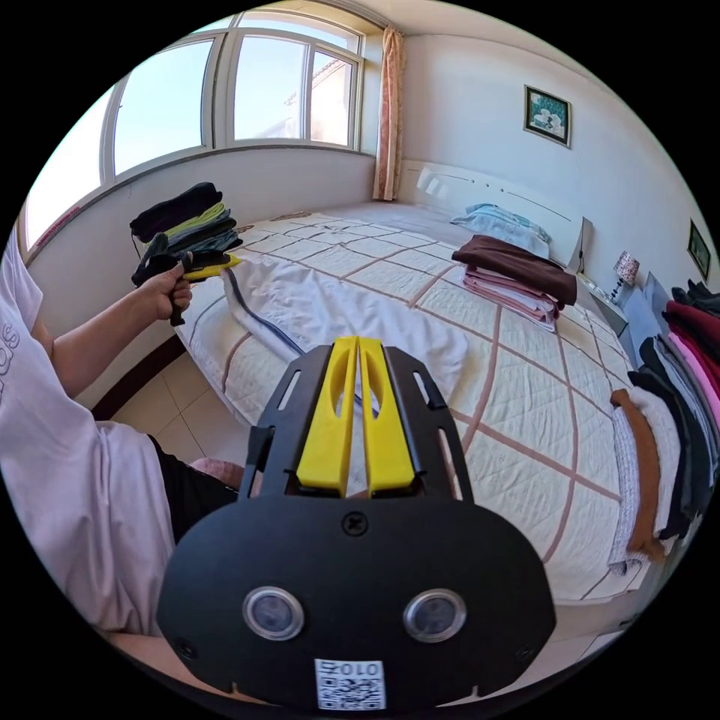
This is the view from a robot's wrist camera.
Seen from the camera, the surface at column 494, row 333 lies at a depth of 36.0 centimetres.
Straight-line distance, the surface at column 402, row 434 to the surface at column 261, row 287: 46.1 centimetres.
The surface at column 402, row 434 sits 7.2 centimetres from the camera.
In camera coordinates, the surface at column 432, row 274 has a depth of 51.7 centimetres.
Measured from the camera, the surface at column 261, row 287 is 41.5 centimetres away.
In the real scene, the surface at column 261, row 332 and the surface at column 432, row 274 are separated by 45.2 centimetres, point to point.
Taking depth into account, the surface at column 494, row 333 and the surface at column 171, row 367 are 158.5 centimetres apart.
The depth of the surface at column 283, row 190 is 101.5 centimetres.
